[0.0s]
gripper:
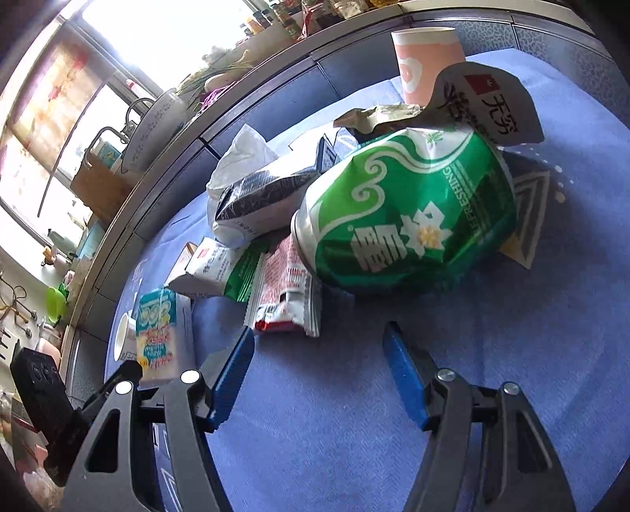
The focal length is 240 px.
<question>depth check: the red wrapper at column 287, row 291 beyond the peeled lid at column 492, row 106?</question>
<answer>yes</answer>
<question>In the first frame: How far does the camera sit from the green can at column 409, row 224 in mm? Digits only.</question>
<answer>100</answer>
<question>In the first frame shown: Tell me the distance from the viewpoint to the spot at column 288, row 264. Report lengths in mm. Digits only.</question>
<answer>157</answer>
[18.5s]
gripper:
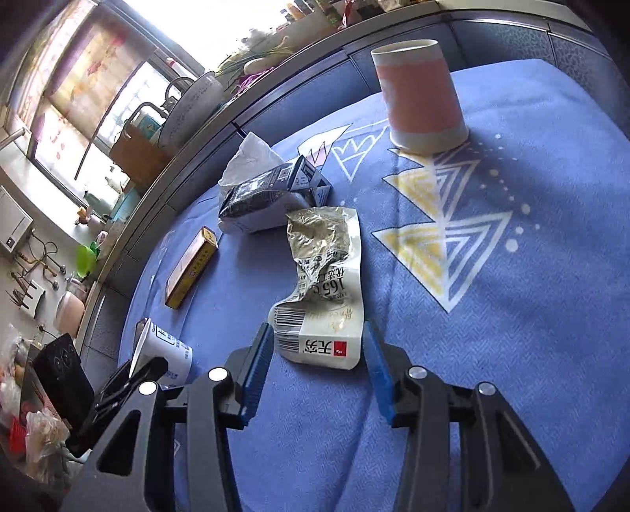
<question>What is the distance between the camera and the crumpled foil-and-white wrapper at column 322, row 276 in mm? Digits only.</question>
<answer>154</answer>
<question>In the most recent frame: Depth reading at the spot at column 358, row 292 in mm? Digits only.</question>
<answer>143</answer>
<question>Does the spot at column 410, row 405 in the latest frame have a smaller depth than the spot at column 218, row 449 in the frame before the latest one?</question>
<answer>yes</answer>
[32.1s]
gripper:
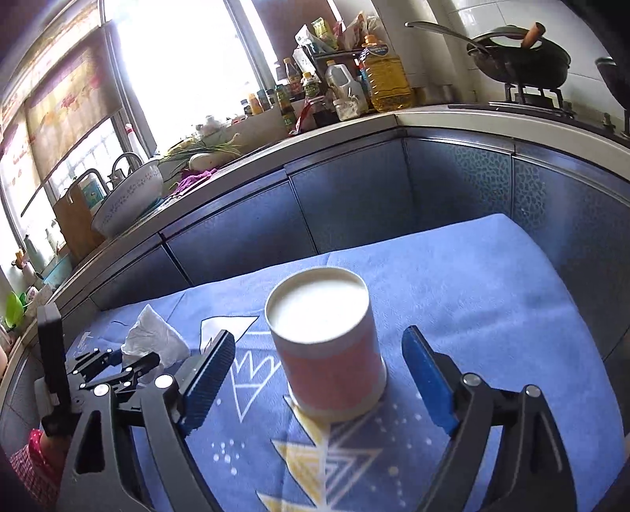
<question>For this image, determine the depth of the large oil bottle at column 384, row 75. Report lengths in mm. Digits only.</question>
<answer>677</answer>
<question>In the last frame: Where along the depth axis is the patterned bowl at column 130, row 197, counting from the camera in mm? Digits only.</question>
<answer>545</answer>
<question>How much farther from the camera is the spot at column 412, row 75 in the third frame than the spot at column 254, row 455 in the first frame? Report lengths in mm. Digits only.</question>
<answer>595</answer>
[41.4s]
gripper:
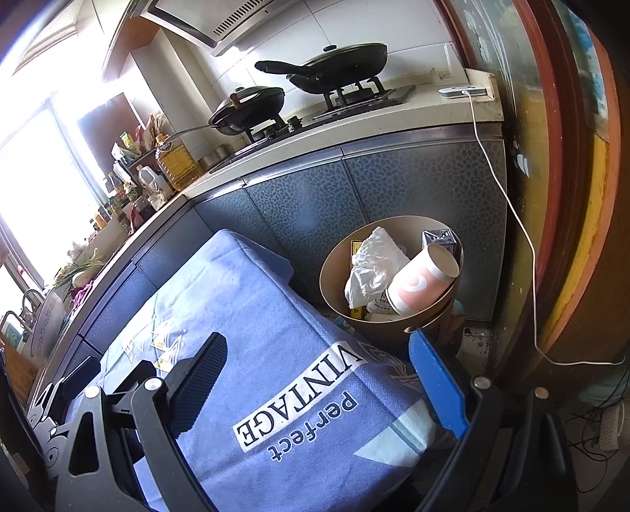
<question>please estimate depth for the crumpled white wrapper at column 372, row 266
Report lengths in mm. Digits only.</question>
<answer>329</answer>
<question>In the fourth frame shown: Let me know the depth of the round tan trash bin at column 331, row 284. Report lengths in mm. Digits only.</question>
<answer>376</answer>
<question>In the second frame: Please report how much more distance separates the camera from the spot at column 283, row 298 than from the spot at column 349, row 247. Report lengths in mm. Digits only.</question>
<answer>38</answer>
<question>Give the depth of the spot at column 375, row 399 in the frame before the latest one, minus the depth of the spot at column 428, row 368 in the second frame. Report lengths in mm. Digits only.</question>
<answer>26</answer>
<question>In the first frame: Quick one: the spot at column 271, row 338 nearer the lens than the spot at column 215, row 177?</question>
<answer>yes</answer>
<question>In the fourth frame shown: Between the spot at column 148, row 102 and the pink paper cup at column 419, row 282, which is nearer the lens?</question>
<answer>pink paper cup at column 419, row 282</answer>
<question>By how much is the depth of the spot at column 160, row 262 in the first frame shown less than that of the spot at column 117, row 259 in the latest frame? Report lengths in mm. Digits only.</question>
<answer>280</answer>
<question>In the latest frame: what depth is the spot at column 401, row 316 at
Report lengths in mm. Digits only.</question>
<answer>298</answer>
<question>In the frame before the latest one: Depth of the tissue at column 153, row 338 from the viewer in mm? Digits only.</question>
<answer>205</answer>
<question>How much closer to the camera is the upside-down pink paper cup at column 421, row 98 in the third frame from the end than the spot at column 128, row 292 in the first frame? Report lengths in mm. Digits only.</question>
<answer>377</answer>
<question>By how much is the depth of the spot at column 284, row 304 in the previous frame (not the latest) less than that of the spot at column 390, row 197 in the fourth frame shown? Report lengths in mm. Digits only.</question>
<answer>429</answer>
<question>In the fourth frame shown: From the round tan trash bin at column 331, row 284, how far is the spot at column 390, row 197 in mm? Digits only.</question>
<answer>303</answer>
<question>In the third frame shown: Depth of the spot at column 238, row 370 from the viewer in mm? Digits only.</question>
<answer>196</answer>
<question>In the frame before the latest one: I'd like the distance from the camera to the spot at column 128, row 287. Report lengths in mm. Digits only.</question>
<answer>562</answer>
